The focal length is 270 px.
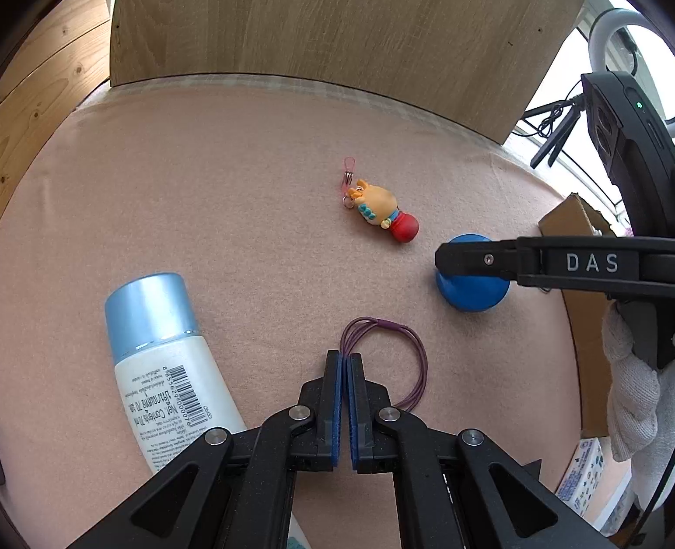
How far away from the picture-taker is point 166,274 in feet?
0.312

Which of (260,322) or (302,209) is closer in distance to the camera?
(260,322)

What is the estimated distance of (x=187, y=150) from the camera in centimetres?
15.6

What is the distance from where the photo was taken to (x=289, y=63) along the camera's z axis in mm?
225

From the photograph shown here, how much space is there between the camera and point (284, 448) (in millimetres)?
61

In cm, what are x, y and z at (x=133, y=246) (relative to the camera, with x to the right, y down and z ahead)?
(-11.4, -1.7, 11.8)

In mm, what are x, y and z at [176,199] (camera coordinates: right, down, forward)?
(-98, -47, 138)

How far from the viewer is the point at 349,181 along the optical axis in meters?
0.176

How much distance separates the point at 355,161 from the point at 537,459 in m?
0.274

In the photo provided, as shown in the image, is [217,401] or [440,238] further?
[440,238]

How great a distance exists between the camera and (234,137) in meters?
0.173

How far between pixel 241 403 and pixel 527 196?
367 mm

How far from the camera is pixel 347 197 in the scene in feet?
0.536

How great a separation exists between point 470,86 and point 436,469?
1.260ft

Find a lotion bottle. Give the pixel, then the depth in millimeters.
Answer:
(166, 367), 77 millimeters

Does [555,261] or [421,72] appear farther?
[421,72]

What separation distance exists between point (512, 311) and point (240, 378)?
0.632 ft

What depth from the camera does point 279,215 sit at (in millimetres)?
152
